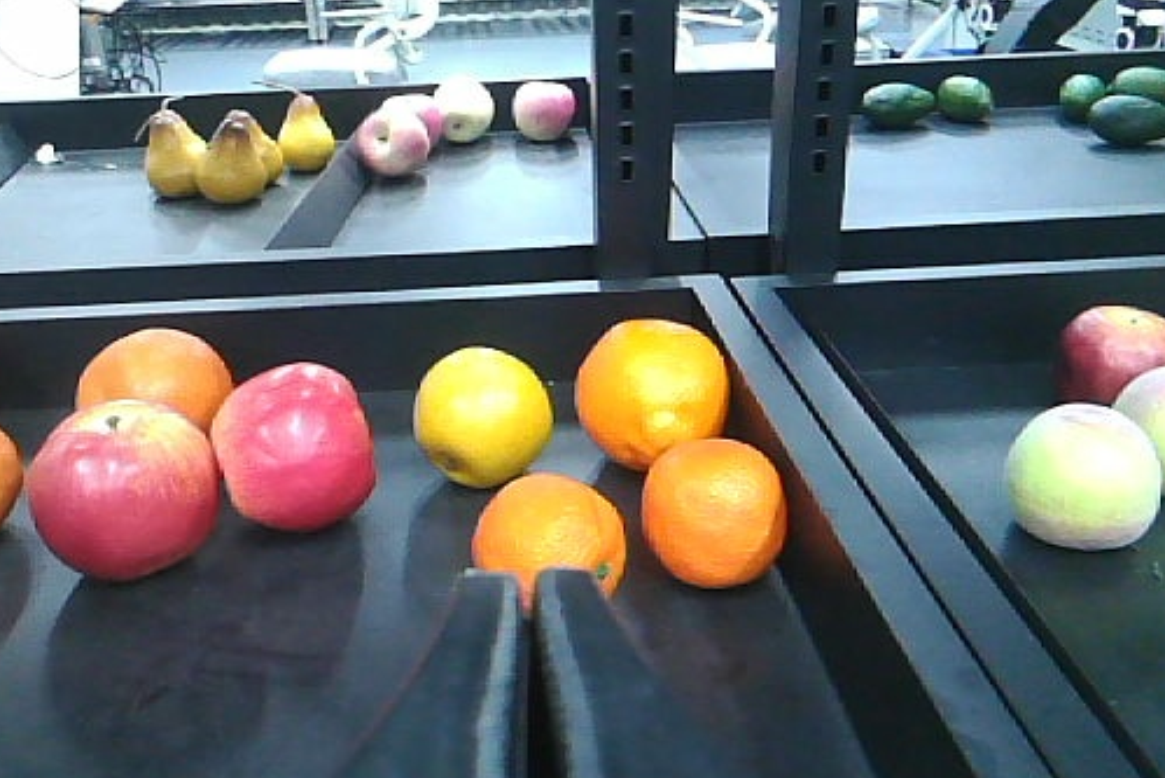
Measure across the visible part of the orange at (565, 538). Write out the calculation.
Actual size ≈ 7.4 cm
Edge pixels: (472, 538), (626, 538)
Apparent size = 626 − 472 = 154 px
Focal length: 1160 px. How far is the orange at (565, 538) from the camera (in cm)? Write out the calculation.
Distance from the camera = focal length × actual size ÷ apparent size = 1160 × 7.4 ÷ 154 = 55.7 cm
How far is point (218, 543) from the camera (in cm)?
64.7
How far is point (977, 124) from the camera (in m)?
1.506
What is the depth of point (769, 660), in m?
0.538
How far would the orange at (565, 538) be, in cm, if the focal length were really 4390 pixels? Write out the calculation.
Distance from the camera = focal length × actual size ÷ apparent size = 4390 × 7.4 ÷ 154 = 210.9 cm
